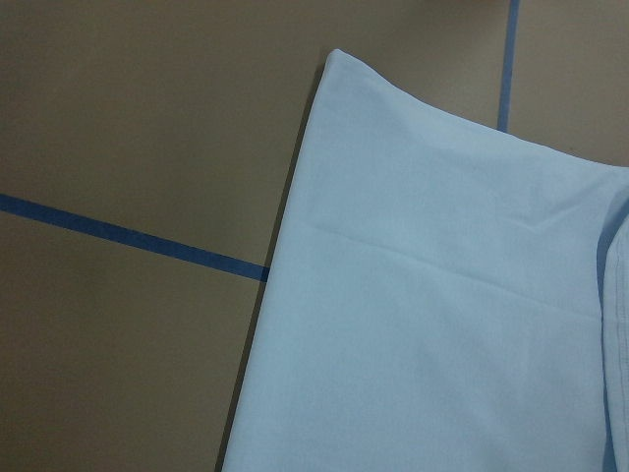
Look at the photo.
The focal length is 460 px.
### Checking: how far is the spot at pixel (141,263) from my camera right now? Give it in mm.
around 282 mm

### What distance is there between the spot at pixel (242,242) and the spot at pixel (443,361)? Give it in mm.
around 163 mm

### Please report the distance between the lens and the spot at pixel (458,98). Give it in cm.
around 39 cm

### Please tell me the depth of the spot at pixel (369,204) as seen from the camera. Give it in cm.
around 33 cm

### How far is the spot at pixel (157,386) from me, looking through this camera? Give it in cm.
around 27 cm

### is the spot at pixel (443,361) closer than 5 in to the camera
no

